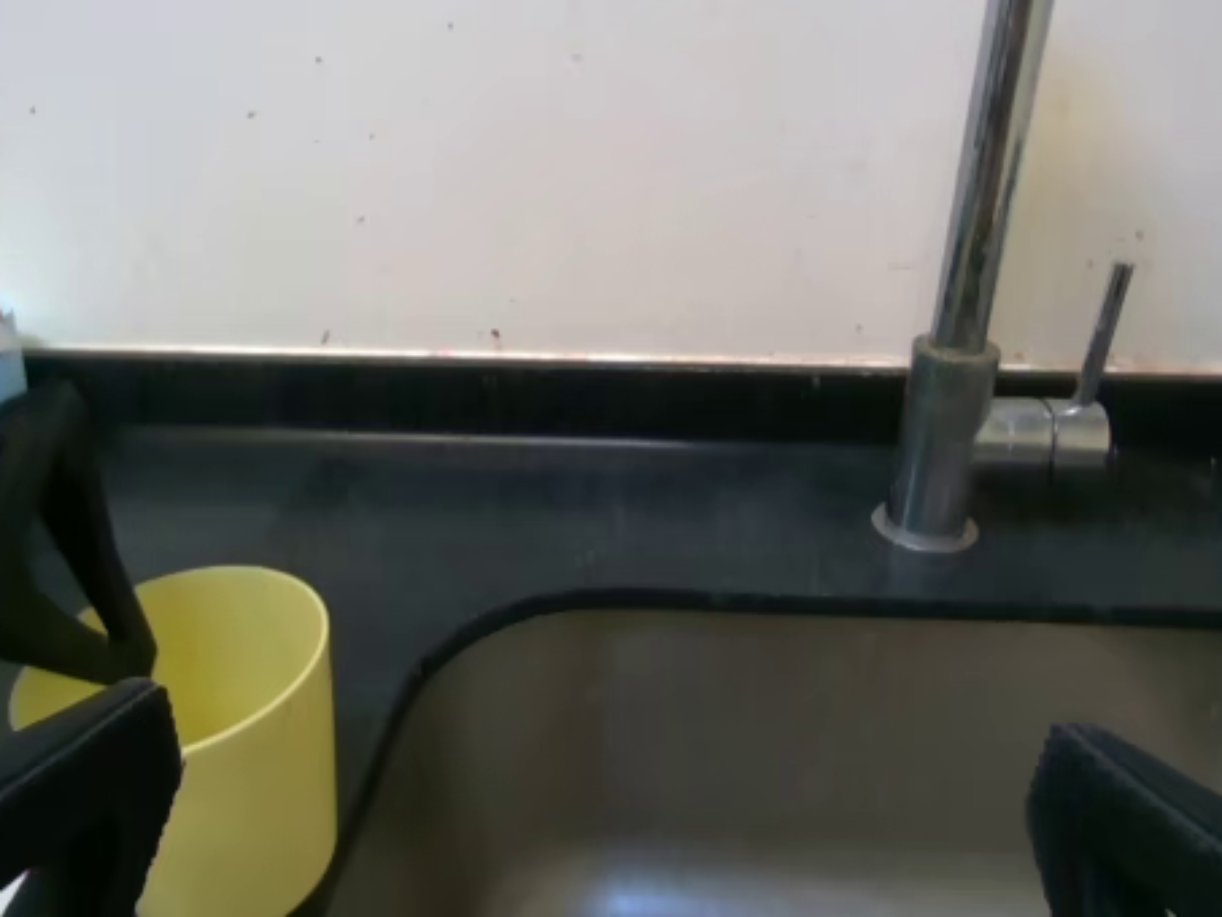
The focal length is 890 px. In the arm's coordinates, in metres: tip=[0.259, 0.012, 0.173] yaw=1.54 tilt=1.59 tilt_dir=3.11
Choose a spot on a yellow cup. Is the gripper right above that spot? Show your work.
Yellow cup: at (238, 616)
Going straight down, the gripper lands: below the image
Gap right in the image ≈ -0.122 m
Gap up in the image ≈ 0.150 m
Image right, in the arm's axes = (cos(yaw), sin(yaw)) = (cos(1.54), sin(1.54)) = (0.031, 1.000)
Image up, in the arm's axes = (-sin(yaw), cos(yaw)) = (-1.000, 0.031)
Move = gap right × image right + gap up × image up = -0.122 × (0.031, 1.000) + 0.150 × (-1.000, 0.031) = (-0.154, -0.117) m
Goal = tip + move = (0.259, 0.012) + (-0.154, -0.117) = (0.105, -0.105) m
Length of the move = √((-0.154)² + (-0.117)²) = 0.193 m
Lined up (within 0.02 m)? 0.193 ≥ 0.02, so no
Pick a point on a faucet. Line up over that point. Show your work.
Faucet: at (969, 430)
Going straight down, the gripper lands: below the image
Gap right in the image ≈ 0.167 m
Gap up in the image ≈ 0.313 m
Image right, in the arm's axes = (cos(yaw), sin(yaw)) = (cos(1.54), sin(1.54)) = (0.031, 1.000)
Image up, in the arm's axes = (-sin(yaw), cos(yaw)) = (-1.000, 0.031)
Move = gap right × image right + gap up × image up = 0.167 × (0.031, 1.000) + 0.313 × (-1.000, 0.031) = (-0.308, 0.177) m
Goal = tip + move = (0.259, 0.012) + (-0.308, 0.177) = (-0.049, 0.189) m
Length of the move = √((-0.308)² + 0.177²) = 0.355 m
Already lined up (within 0.02 m)? 0.355 ≥ 0.02, so no
